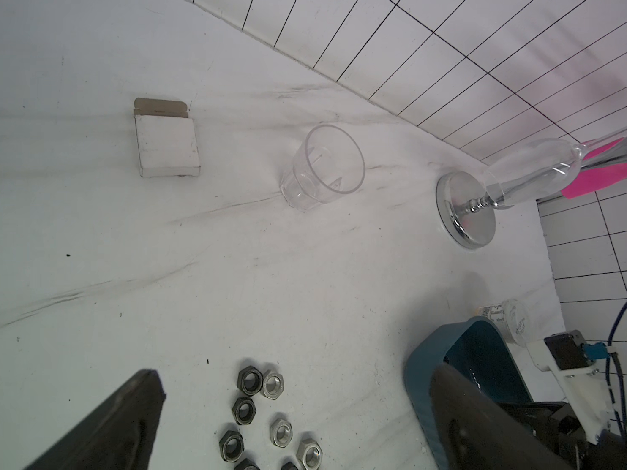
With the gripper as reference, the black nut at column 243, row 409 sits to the left.
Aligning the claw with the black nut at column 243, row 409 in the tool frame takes 41 millimeters left and 209 millimeters down.
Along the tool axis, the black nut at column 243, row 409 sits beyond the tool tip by 115 millimeters.
